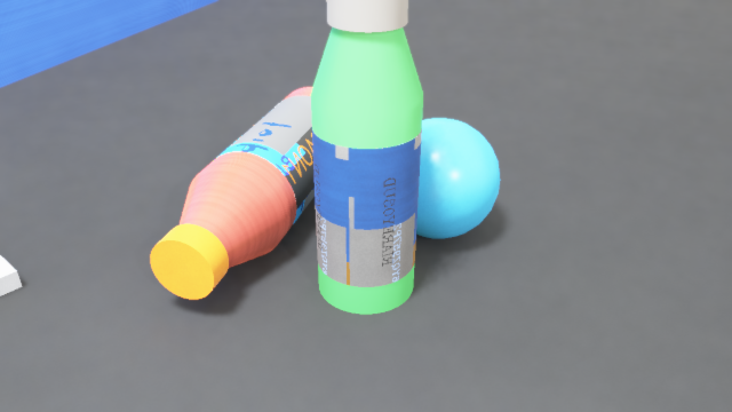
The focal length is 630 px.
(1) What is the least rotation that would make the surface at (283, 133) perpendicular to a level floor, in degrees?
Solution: ~73 deg
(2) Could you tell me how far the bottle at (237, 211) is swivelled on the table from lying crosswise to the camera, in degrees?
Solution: ~73 deg
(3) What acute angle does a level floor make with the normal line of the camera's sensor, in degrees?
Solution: ~31 deg
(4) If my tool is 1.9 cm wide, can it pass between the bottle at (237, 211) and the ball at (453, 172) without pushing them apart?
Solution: yes
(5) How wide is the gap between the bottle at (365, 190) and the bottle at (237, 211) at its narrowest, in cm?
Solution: ~1.9 cm
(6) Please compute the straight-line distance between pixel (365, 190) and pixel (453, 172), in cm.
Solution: ~6.2 cm
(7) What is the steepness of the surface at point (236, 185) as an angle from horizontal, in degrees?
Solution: ~28 deg
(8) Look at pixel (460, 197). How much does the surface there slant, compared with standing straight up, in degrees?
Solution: ~12 deg
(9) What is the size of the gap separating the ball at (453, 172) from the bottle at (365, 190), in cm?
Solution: ~0.7 cm
